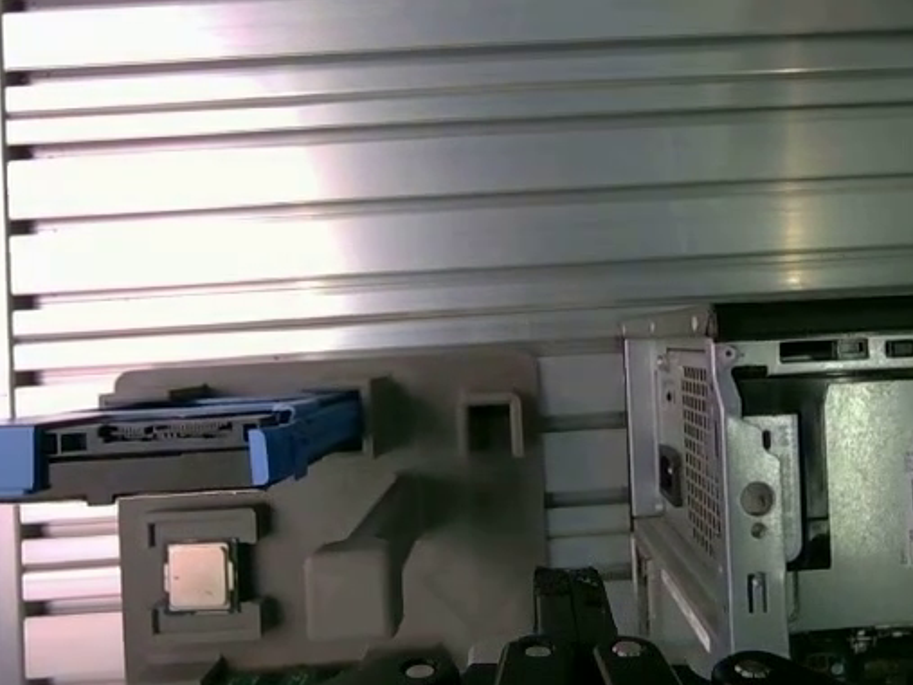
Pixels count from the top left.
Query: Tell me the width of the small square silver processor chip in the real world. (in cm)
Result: 3.3
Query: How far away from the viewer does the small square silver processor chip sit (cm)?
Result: 34.8
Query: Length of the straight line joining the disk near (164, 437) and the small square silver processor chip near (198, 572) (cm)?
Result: 16.2
